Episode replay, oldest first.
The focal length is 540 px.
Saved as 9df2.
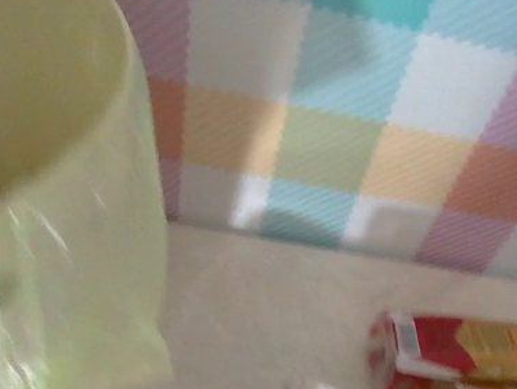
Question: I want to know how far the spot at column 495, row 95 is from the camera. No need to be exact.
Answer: It's roughly 45 cm from the lens.

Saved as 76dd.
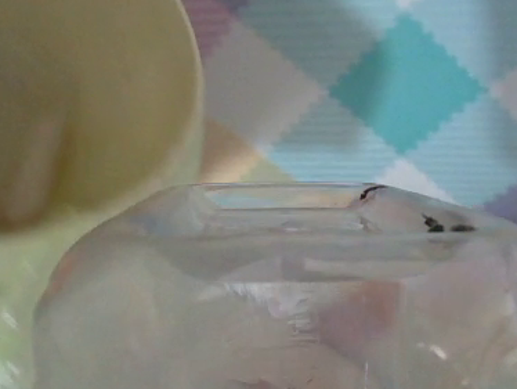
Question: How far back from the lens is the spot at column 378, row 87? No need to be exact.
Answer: Maybe 43 cm.

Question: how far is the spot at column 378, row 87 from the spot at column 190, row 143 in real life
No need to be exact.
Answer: Best guess: 23 cm.

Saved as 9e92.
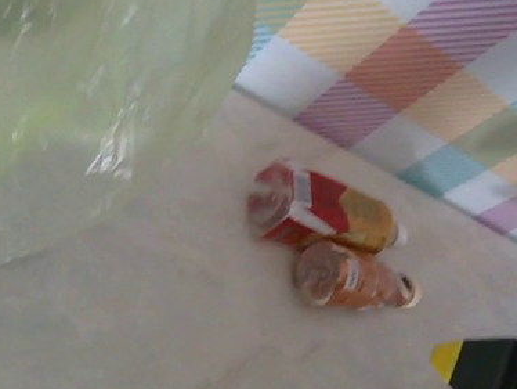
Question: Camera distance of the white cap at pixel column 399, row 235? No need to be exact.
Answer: 58 cm, roughly.

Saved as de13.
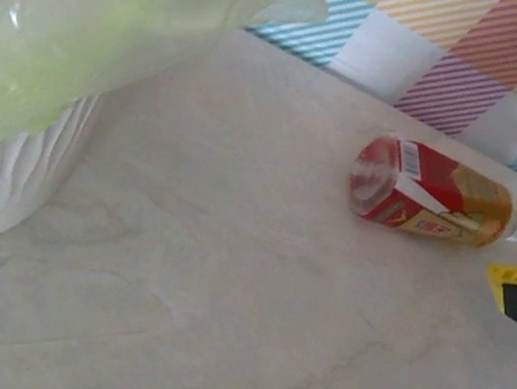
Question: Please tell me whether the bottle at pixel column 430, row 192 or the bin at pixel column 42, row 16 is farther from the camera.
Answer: That's the bottle.

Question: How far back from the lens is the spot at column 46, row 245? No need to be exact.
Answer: Its depth is about 33 cm.

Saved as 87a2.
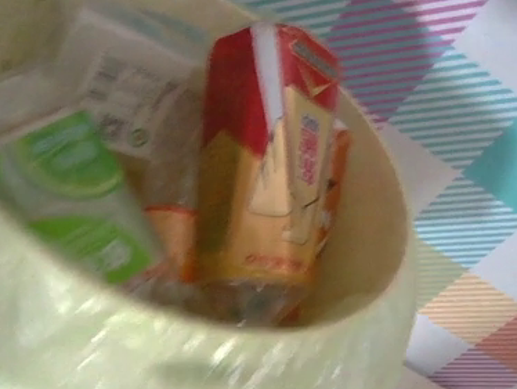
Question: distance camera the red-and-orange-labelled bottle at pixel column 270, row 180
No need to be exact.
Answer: I'd estimate 27 cm.

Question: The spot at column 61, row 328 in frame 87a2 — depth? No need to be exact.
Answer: The depth is 20 cm.

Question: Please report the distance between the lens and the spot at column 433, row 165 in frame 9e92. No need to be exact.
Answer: Close to 70 cm.

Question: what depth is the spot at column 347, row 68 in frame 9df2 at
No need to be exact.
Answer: Maybe 45 cm.

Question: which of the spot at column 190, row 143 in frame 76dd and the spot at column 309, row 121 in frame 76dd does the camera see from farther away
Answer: The spot at column 309, row 121 in frame 76dd, by depth.

